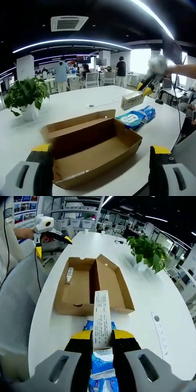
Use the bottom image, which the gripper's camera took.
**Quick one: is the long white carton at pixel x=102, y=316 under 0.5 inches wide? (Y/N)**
N

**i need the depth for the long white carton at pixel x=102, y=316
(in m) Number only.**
0.132

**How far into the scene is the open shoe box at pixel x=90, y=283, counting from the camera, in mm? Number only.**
440

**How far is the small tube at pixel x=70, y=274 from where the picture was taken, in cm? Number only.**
41.0

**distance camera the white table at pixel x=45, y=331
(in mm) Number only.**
243

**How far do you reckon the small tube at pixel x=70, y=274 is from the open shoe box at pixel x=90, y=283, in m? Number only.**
0.114

